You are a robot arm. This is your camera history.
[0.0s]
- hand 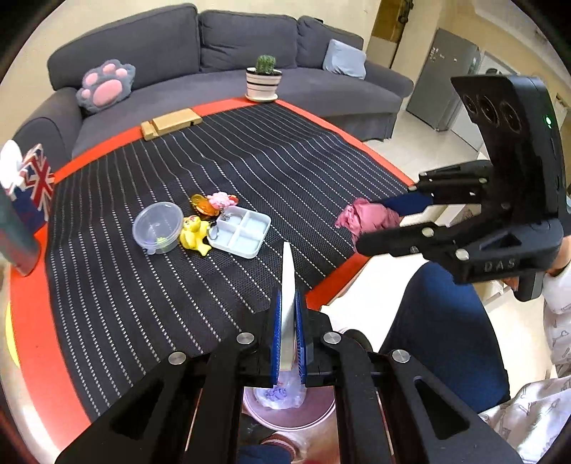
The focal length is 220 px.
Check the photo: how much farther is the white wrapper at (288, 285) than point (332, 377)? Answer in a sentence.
The gap is 52 millimeters.

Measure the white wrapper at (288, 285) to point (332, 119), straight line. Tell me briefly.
Straight line: 1196 millimeters.

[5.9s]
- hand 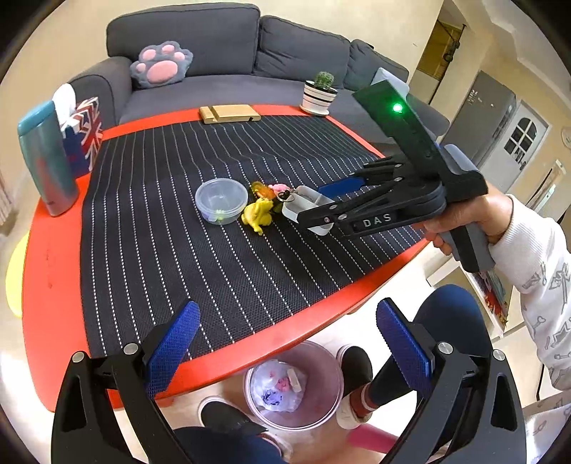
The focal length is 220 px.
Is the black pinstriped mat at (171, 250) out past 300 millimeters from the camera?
no

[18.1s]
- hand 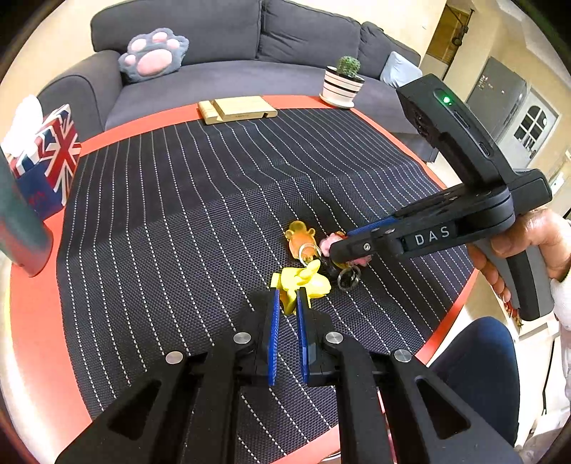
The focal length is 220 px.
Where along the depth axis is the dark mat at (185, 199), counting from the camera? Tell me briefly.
Roughly 202 millimeters.

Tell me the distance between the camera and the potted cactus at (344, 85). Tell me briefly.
Somewhere near 382 millimeters.

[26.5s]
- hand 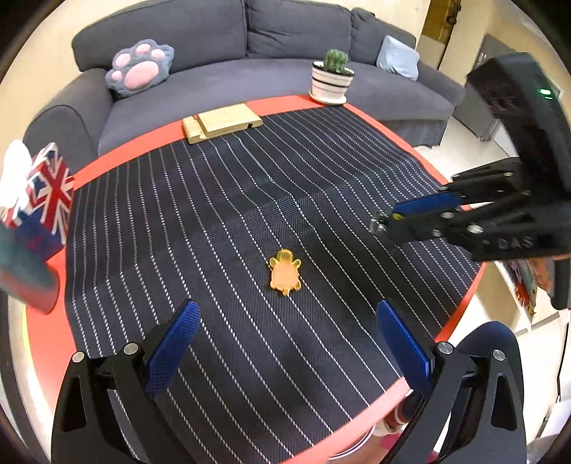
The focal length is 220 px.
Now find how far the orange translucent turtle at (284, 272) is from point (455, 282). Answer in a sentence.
I'd say 220 millimeters.

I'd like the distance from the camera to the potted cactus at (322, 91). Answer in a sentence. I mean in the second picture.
It's about 476 millimeters away.

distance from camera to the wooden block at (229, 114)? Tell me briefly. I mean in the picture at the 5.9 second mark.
Approximately 397 millimeters.

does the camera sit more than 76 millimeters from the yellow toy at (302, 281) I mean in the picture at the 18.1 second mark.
yes

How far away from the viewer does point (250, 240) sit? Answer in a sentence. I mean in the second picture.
Point (250, 240) sits about 236 millimeters away.

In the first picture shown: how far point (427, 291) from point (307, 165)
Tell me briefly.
269 millimeters or so.

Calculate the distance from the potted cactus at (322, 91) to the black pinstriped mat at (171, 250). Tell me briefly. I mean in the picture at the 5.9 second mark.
Just about 530 millimeters.

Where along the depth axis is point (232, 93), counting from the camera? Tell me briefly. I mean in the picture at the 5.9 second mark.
About 636 millimeters.

